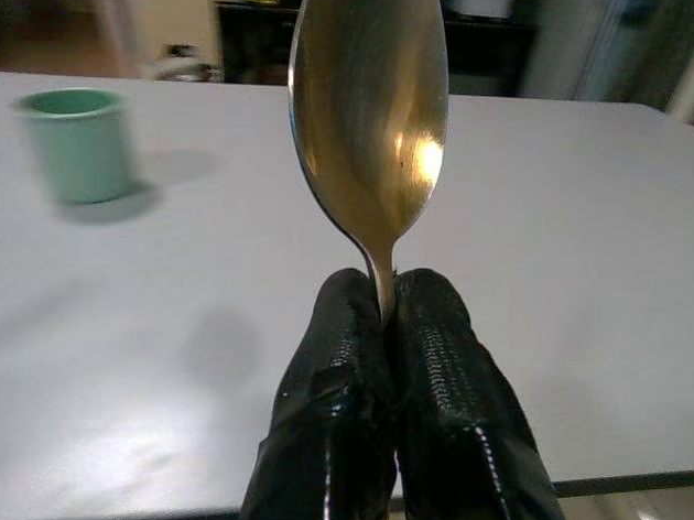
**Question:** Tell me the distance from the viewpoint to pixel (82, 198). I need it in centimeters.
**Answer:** Roughly 37.4 cm

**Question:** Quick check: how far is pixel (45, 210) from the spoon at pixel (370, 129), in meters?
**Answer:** Roughly 0.359 m

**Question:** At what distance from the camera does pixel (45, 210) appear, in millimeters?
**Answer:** Roughly 365 mm

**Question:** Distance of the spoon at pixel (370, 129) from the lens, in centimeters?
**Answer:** Roughly 10.8 cm

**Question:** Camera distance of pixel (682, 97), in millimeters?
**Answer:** Roughly 1132 mm

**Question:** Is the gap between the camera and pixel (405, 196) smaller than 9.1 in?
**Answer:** Yes

